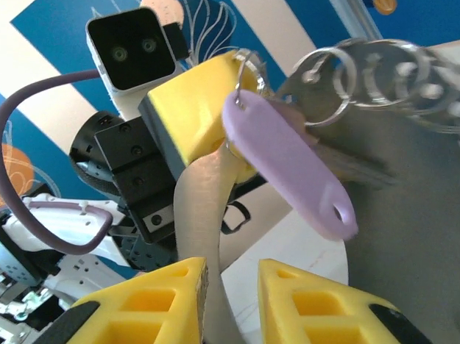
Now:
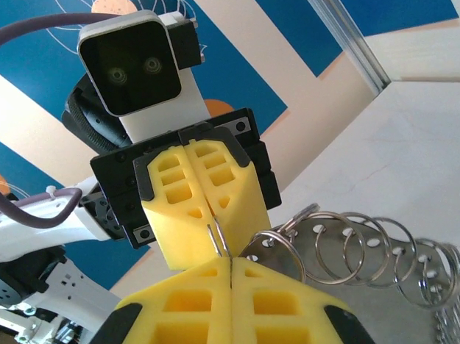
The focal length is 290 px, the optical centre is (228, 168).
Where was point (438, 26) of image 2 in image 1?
out of view
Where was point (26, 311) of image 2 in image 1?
[17, 315]
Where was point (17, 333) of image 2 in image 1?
[3, 340]
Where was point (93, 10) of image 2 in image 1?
[141, 5]
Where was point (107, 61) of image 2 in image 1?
moved
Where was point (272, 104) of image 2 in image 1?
hidden
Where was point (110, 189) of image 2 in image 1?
moved
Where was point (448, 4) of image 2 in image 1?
out of view
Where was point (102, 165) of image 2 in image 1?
moved
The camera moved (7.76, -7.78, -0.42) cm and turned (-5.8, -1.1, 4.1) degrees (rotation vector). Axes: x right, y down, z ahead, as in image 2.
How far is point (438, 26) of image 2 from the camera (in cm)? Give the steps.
Same point in image 1: out of view, so can't triangulate
Estimated depth ≈ 53.1 cm
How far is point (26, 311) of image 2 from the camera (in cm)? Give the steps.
Same point in image 1: (17, 315)
Lens distortion: small
Corrected for the turn = (17, 315) rotated by (5.8, 1.1, -4.1) degrees = (44, 292)
Disparity in y = 292 − 311 = -19 px
Pixels from centre = 292 − 168 = 124 px
Depth = (focal length × move down − pixels from centre × move ahead) ÷ disparity = (290 × (-7.78) − 124 × (-0.42)) ÷ (-19) = (-2256.2 − (-52.08)) ÷ (-19) = -2204.12 ÷ (-19) = 116.0 cm
